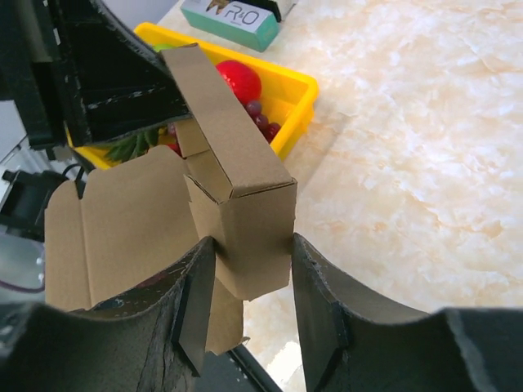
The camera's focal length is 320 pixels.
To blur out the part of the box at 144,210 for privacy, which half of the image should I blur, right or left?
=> left
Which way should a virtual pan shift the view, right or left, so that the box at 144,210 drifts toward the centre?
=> left
